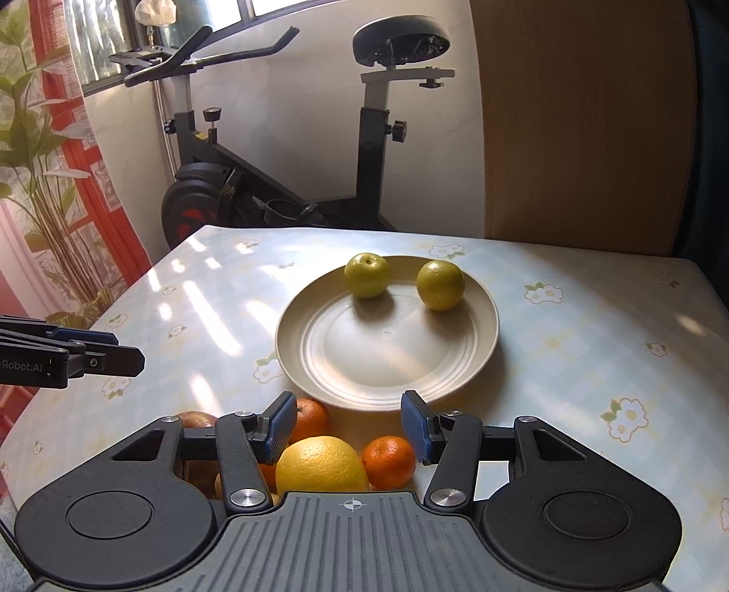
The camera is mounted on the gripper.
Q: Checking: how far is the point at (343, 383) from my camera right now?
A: approx. 280 millimetres
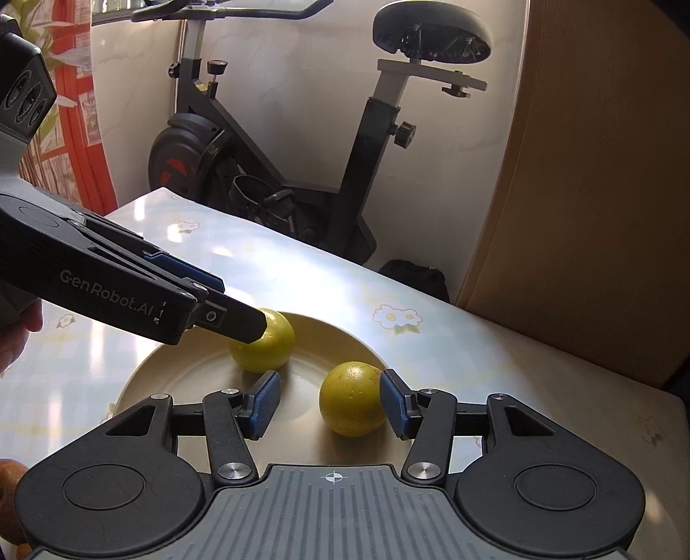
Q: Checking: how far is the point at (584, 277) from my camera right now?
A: approx. 239 millimetres
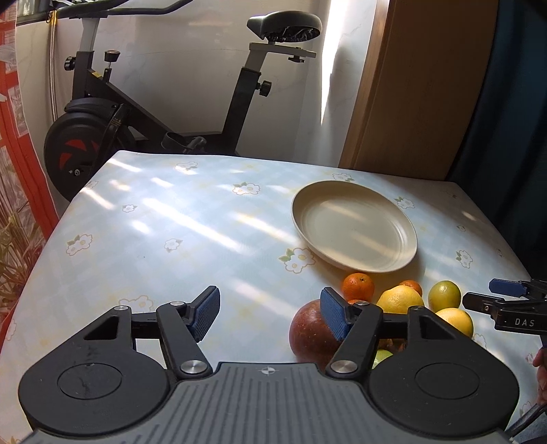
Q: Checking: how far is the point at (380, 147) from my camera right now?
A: approx. 544 millimetres
